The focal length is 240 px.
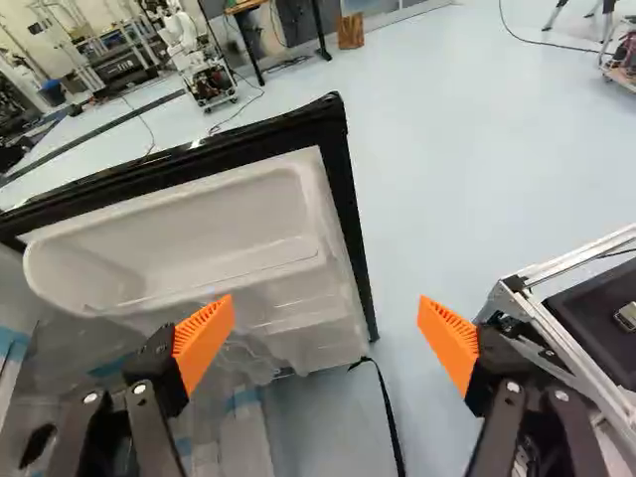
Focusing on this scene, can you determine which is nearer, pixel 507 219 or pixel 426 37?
pixel 507 219

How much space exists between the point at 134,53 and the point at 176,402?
5.91m

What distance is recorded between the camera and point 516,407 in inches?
3.72

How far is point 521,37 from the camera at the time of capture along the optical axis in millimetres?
2213

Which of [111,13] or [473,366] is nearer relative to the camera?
[473,366]

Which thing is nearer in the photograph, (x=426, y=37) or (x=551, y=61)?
(x=551, y=61)

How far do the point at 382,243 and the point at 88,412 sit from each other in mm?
1089

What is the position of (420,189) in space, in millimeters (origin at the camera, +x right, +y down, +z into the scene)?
(503, -319, 1282)

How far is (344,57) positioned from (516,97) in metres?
2.06

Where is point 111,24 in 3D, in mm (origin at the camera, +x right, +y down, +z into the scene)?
(-3602, -3731, 3722)

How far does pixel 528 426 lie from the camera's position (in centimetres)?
10.2

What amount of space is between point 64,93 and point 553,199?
7.46 m

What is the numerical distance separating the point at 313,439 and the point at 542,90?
246.7 centimetres

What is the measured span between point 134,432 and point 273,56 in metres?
4.09

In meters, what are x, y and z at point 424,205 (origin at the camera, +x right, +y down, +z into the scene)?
(0.495, -0.220, 1.210)

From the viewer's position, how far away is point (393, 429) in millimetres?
682

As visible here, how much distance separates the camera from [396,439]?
2.182 feet

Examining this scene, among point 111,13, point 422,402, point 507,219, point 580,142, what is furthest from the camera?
point 111,13

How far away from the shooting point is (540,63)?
185.1 centimetres

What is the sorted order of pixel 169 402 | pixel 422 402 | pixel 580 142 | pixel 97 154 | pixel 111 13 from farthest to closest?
pixel 111 13, pixel 97 154, pixel 580 142, pixel 422 402, pixel 169 402

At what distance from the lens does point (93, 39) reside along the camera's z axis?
370.3cm

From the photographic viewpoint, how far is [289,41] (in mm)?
3061

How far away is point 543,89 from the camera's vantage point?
1629 mm
